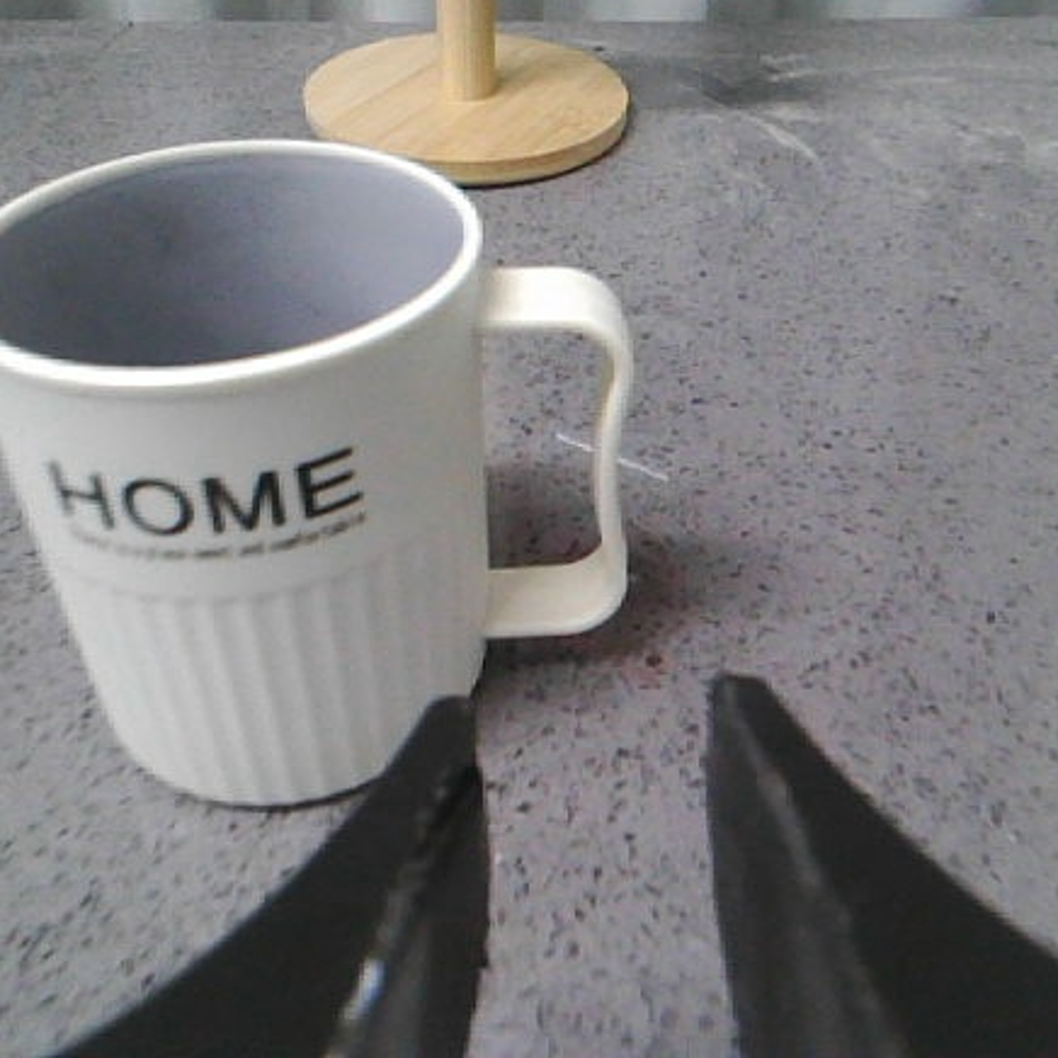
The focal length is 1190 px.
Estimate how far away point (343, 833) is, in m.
0.09
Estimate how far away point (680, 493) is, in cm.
29.4
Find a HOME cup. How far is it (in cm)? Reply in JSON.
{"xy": [219, 340], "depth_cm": 23.7}
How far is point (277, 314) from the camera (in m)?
0.24
